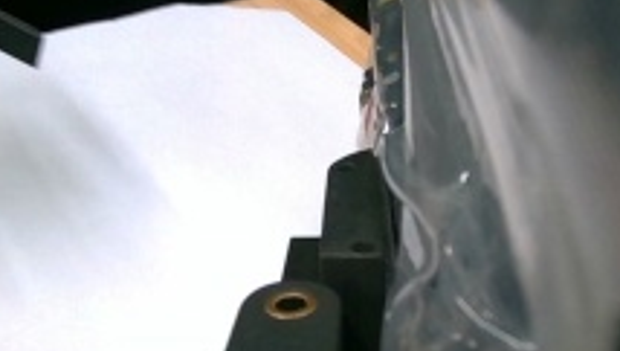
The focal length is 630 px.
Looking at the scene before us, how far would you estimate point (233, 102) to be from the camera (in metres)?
0.607

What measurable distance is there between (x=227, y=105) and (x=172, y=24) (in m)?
0.168

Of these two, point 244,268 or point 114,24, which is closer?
point 244,268

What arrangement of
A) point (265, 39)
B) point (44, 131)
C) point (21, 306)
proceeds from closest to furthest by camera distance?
point (21, 306) → point (44, 131) → point (265, 39)

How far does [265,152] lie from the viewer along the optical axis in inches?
21.76

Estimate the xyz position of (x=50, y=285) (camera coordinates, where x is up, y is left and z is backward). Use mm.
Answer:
(-73, 170, -438)

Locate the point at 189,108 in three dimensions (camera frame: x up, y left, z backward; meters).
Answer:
(0.062, 0.110, -0.595)

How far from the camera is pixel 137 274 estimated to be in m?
0.446

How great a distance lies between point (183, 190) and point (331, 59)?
0.247 meters

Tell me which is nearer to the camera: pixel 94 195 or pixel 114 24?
pixel 94 195

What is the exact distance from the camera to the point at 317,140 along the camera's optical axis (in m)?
0.571

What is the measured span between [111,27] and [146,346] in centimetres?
41.3

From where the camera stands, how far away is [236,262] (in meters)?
0.460

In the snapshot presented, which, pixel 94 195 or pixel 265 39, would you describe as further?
pixel 265 39

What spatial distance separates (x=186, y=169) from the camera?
20.92 inches

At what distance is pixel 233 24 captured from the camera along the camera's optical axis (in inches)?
28.38

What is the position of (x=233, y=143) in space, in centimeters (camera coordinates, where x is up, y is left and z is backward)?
(2.8, 6.5, -55.9)

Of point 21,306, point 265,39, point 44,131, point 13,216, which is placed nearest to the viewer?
point 21,306

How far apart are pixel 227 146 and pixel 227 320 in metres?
0.181

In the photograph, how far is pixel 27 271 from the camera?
0.445m

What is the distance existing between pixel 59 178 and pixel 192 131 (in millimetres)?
115

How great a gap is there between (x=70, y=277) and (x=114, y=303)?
3.9 cm

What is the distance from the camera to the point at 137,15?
0.723 meters
